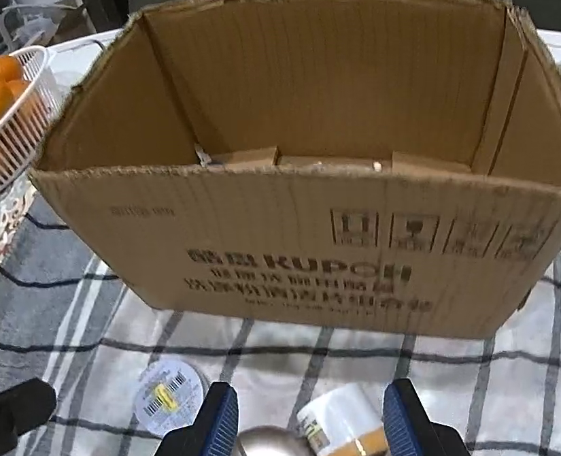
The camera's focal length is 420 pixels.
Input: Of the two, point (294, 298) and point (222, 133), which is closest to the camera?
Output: Of the two, point (294, 298) and point (222, 133), the one nearest the camera is point (294, 298).
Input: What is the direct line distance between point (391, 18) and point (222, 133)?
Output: From point (391, 18) to point (222, 133) it is 16.1cm.
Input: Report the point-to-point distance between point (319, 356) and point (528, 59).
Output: A straight line from point (319, 356) to point (528, 59) would be 21.0cm long.
